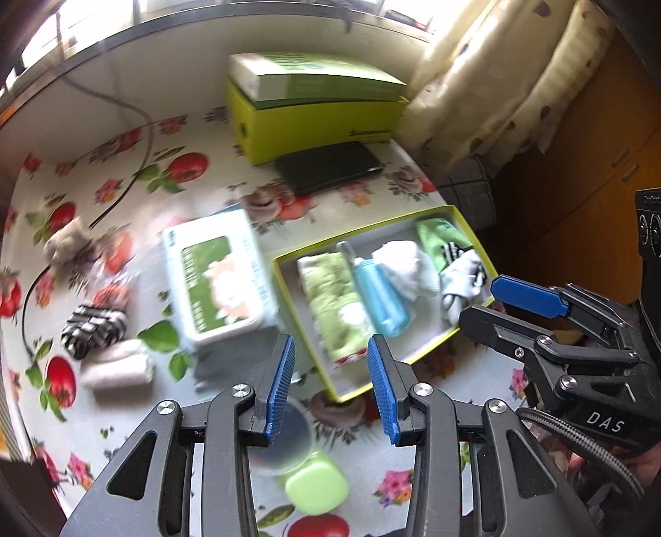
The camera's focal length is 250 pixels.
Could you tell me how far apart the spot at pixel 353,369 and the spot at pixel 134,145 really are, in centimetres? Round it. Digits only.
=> 50
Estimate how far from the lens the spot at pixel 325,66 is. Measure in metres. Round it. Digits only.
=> 0.26
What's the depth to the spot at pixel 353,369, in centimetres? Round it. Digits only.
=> 25
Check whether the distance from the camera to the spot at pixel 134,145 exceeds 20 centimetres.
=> yes
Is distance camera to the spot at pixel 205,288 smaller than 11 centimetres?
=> no
